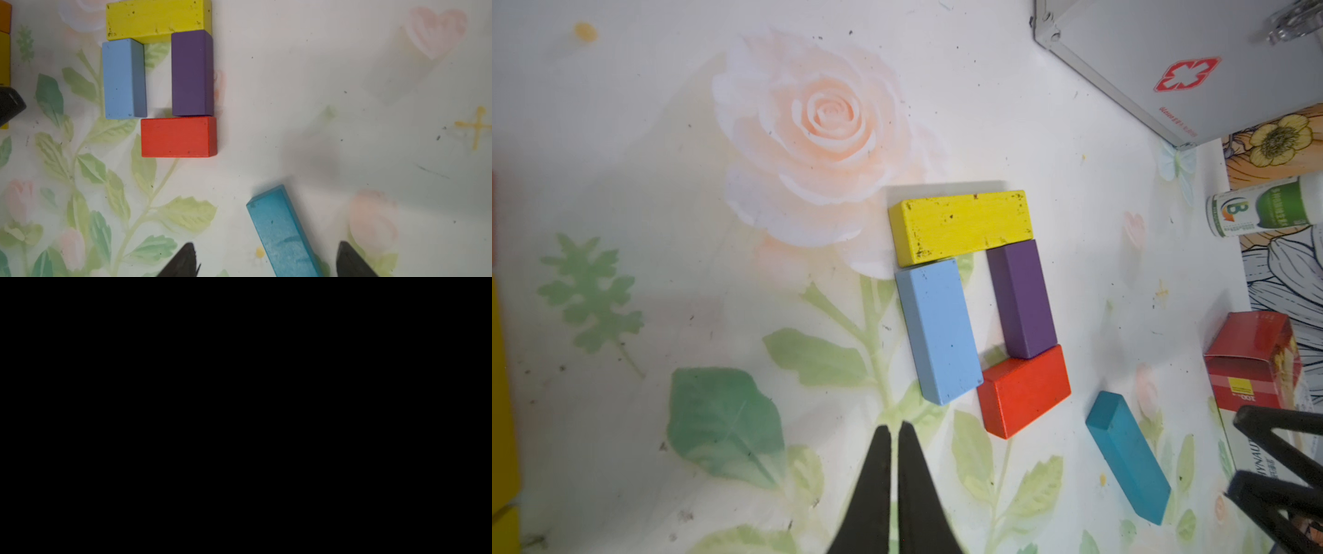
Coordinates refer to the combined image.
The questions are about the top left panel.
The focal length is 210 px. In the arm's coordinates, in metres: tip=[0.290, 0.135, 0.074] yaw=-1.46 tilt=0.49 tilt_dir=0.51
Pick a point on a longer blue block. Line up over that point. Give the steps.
Longer blue block: pixel (287, 245)
Going straight down, the gripper lands at: (282, 206)
Error right in the image ≈ 0.004 m
Error up in the image ≈ -0.026 m
Image right, in the arm's axes = (cos(yaw), sin(yaw)) = (cos(-1.46), sin(-1.46)) = (0.111, -0.994)
Image up, in the arm's axes = (-sin(yaw), cos(yaw)) = (0.994, 0.111)
Move = error right · image right + error up · image up = 0.004 · (0.111, -0.994) + (-0.026) · (0.994, 0.111) = (-0.025, -0.007) m
New position = tip + move = (0.290, 0.135) + (-0.025, -0.007) = (0.265, 0.128) m
Length of the move = √((-0.025)² + (-0.007)²) = 0.026 m
Lined up before the move (within 0.02 m)? 0.026 ≥ 0.02, so no
